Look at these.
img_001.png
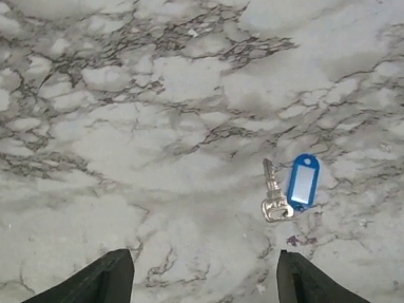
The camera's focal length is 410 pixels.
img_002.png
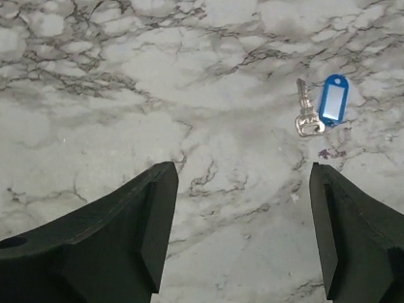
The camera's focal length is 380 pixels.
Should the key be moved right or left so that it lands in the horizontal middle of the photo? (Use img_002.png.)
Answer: left
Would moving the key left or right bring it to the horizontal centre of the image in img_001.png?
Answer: left
